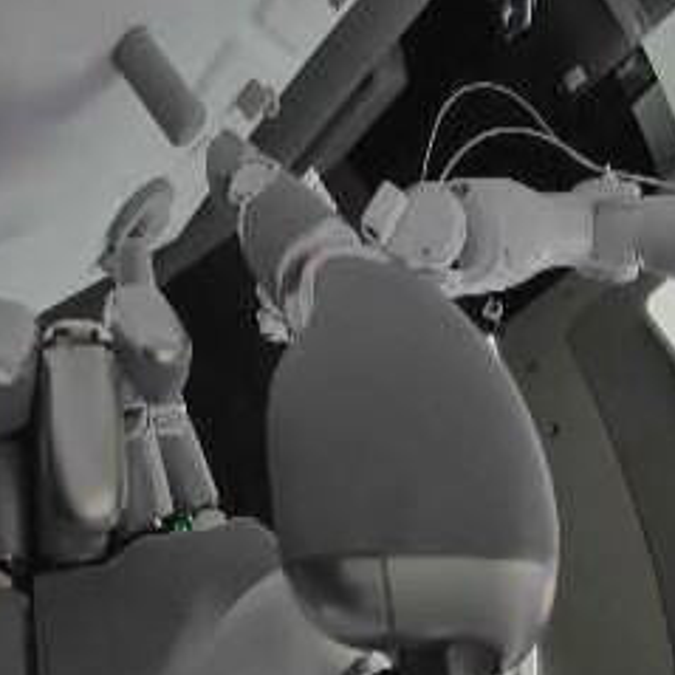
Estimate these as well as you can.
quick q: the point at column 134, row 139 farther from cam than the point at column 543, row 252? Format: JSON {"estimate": false}
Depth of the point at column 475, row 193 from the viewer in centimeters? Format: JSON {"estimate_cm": 45.1}
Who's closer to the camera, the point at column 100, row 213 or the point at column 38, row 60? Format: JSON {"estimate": "point at column 38, row 60"}
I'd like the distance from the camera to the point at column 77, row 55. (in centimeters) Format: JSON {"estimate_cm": 10.1}
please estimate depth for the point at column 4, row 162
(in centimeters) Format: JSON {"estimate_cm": 10.1}
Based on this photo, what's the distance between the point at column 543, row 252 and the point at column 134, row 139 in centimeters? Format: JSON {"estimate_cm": 48.5}
